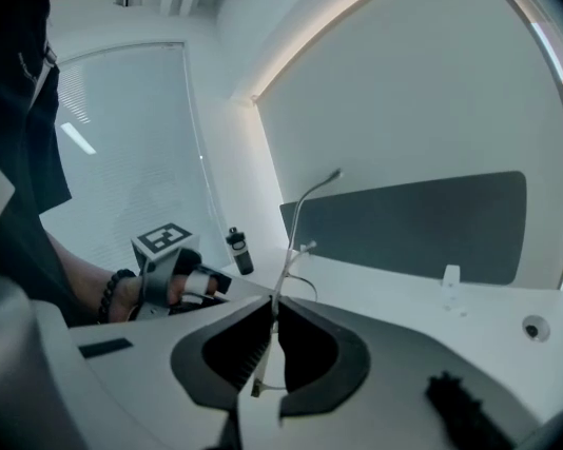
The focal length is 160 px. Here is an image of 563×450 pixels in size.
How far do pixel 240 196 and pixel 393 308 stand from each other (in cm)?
87.1

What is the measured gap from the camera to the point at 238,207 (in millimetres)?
914

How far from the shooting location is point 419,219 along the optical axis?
1.025 feet

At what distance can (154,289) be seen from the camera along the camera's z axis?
0.376 feet

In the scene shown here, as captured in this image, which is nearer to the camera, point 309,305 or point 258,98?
point 309,305

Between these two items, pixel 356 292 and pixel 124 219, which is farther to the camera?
pixel 124 219

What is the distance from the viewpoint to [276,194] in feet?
3.386

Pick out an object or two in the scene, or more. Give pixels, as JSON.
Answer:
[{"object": "glasses", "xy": [294, 237]}]

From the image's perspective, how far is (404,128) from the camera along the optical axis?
39.4 centimetres

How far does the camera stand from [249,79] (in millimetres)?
726

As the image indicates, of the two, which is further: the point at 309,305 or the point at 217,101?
the point at 217,101

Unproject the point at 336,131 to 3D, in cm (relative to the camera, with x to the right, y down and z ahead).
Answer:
(23.9, -39.4, 59.1)

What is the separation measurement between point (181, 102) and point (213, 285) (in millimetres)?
1165

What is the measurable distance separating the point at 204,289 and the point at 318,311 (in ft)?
0.368

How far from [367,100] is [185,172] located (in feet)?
3.079

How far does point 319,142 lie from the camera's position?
67.7 cm

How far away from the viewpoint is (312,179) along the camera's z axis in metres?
0.792

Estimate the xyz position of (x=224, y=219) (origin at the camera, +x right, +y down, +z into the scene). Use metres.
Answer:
(-0.329, -0.028, 0.874)
